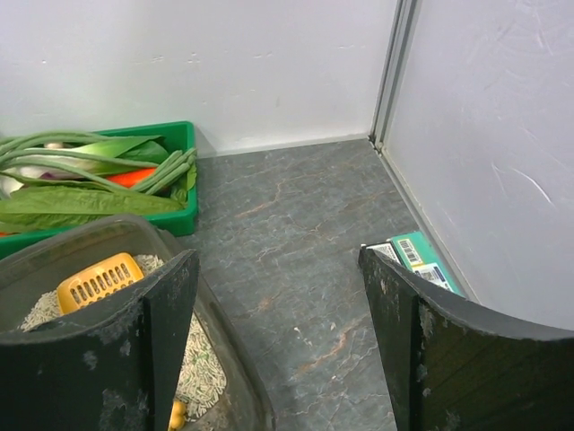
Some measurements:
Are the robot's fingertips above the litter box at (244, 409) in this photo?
Yes.

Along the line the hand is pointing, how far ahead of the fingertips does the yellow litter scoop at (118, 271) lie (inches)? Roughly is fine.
Approx. 7 inches.

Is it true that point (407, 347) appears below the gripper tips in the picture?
Yes.

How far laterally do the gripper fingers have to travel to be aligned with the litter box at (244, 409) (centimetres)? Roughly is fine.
4 centimetres left.

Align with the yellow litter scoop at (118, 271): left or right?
Left.

